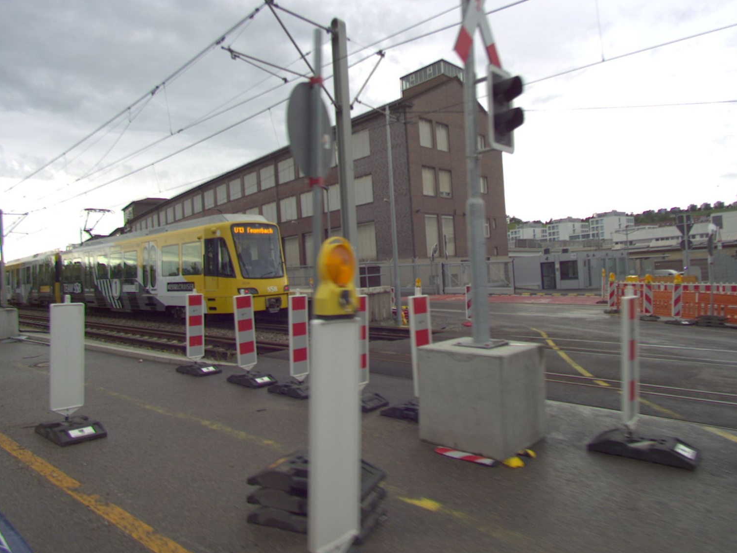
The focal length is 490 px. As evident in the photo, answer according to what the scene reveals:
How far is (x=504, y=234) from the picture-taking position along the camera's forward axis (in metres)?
53.9

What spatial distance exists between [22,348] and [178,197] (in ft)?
232

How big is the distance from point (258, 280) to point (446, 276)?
2140 centimetres

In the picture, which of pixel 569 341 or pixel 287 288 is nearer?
pixel 569 341

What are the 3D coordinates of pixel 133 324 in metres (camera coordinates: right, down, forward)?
(-9.49, 1.87, 19.92)

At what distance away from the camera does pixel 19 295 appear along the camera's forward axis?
3809 cm

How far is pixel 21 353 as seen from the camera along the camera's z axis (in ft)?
36.6

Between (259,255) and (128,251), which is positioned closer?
(259,255)

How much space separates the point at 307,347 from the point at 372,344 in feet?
4.64

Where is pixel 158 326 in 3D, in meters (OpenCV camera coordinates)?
(-7.83, 1.83, 18.35)

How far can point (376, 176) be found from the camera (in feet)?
151

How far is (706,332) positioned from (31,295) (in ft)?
124

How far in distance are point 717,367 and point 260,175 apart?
5814cm

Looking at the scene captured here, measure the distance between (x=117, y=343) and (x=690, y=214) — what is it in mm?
26377

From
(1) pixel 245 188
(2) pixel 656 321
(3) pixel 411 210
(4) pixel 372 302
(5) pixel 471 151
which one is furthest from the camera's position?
(1) pixel 245 188

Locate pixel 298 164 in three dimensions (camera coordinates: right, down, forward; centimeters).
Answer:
(-41, -65, 293)

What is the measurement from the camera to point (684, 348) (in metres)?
8.95

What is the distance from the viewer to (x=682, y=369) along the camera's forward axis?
23.4ft

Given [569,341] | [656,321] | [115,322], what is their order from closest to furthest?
[569,341], [656,321], [115,322]

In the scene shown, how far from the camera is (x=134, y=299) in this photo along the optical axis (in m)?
21.1

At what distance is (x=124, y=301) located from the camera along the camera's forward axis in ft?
71.4

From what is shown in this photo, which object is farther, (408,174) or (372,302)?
(408,174)

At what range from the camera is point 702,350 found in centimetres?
878
